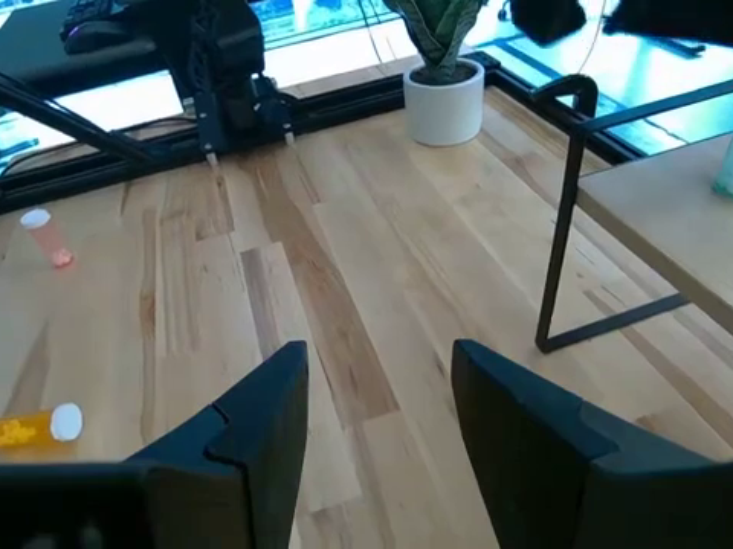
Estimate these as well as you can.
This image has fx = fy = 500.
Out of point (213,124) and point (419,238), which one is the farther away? point (213,124)
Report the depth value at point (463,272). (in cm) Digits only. 44.8
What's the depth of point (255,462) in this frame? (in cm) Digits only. 6.2
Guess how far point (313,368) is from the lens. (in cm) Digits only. 38.6
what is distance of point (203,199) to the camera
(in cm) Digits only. 58.7
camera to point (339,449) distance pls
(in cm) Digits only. 33.4
